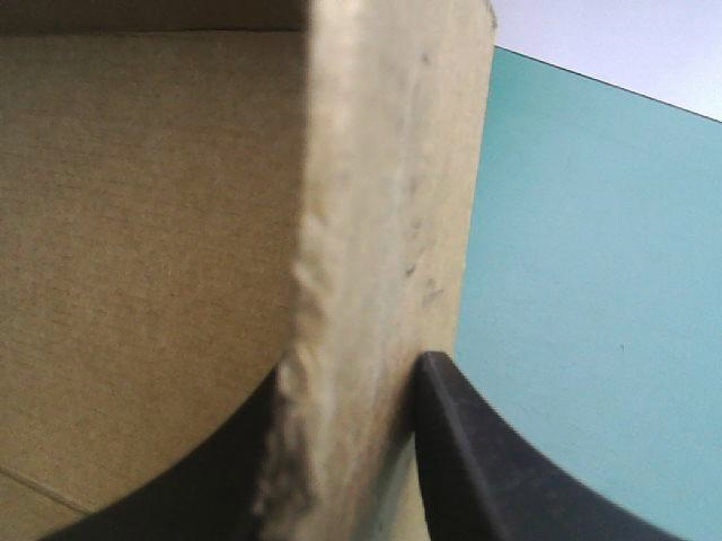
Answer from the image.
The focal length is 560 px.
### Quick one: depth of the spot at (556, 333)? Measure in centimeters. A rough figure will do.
39

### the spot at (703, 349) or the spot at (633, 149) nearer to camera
spot at (703, 349)

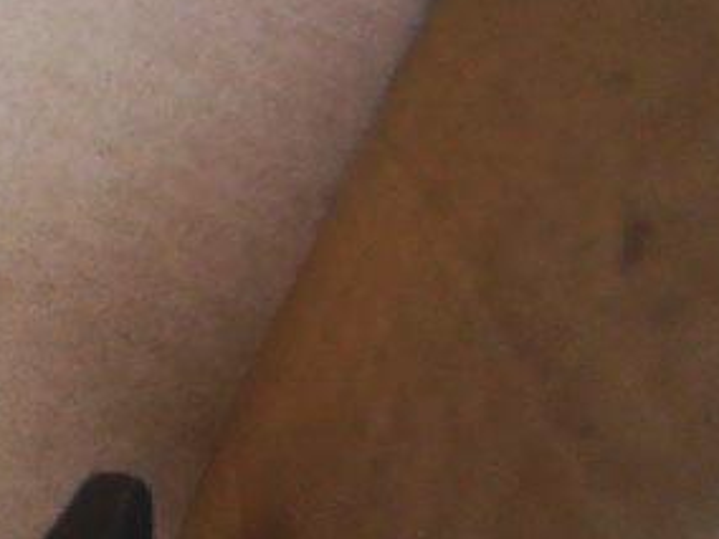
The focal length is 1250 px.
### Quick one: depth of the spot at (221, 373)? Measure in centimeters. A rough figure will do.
15

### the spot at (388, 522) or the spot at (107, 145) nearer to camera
spot at (388, 522)

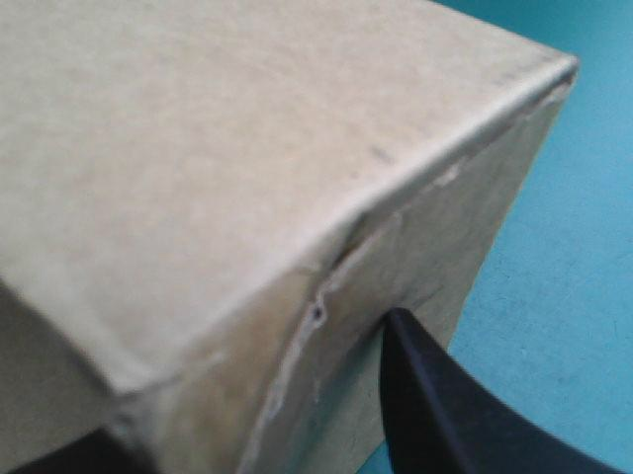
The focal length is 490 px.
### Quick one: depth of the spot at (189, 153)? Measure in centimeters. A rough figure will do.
8

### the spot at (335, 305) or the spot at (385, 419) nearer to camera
spot at (335, 305)

